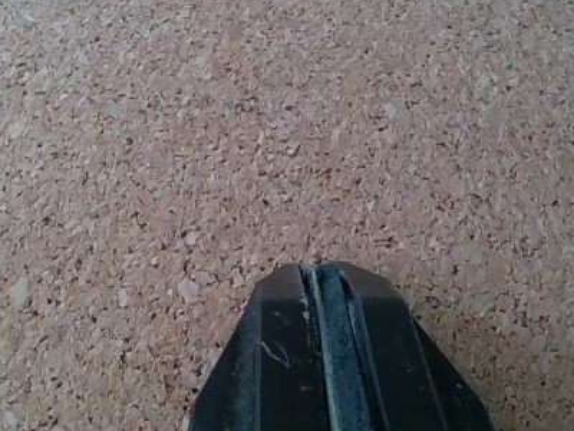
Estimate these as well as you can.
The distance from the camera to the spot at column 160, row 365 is ten centimetres.
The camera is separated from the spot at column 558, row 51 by thirteen centimetres.
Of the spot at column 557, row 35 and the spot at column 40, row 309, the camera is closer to the spot at column 40, row 309.
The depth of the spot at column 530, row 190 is eleven centimetres.
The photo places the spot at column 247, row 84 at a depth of thirteen centimetres.
